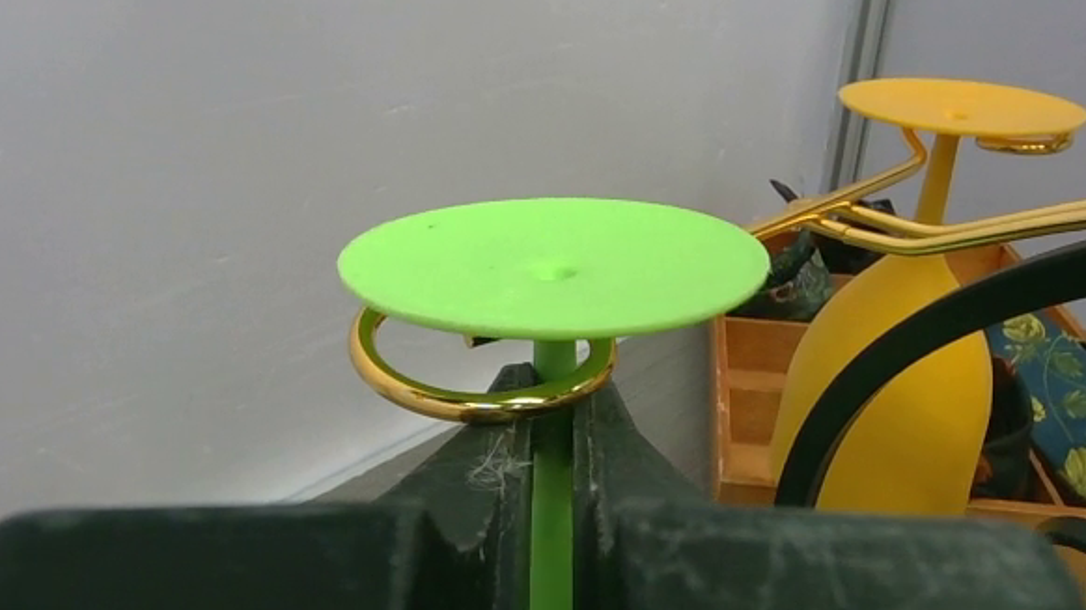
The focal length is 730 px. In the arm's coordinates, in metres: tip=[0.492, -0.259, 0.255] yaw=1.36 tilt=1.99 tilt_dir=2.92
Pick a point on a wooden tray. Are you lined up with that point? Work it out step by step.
Wooden tray: pixel (752, 349)
Spot straight below the gripper: (549, 384)
Gap right in the picture: about 0.144 m
Gap up in the picture: about 0.345 m
Picture right, in the arm's axes = (cos(yaw), sin(yaw)) = (cos(1.36), sin(1.36)) = (0.209, 0.978)
Picture up, in the arm's axes = (-sin(yaw), cos(yaw)) = (-0.978, 0.209)
Move = gap right * picture right + gap up * picture up = 0.144 * (0.209, 0.978) + 0.345 * (-0.978, 0.209) = (-0.307, 0.213) m
Target = tip + move = (0.492, -0.259) + (-0.307, 0.213) = (0.185, -0.046) m
Distance to move = sqrt((-0.307)^2 + 0.213^2) = 0.374 m
Lined up (within 0.02 m)? 0.374 >= 0.02, so no
